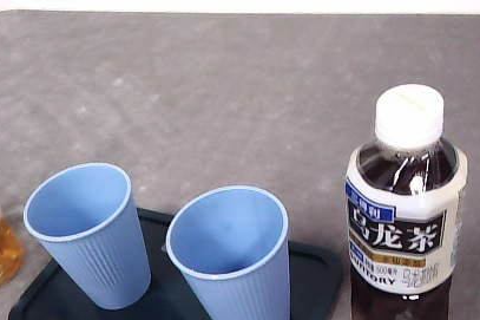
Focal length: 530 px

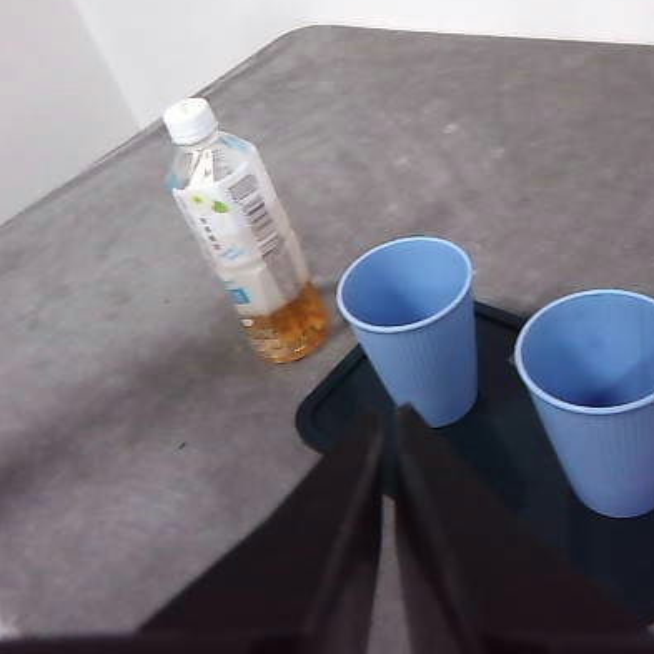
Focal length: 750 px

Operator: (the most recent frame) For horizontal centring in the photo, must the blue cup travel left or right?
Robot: left
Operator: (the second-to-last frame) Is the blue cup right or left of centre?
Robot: left
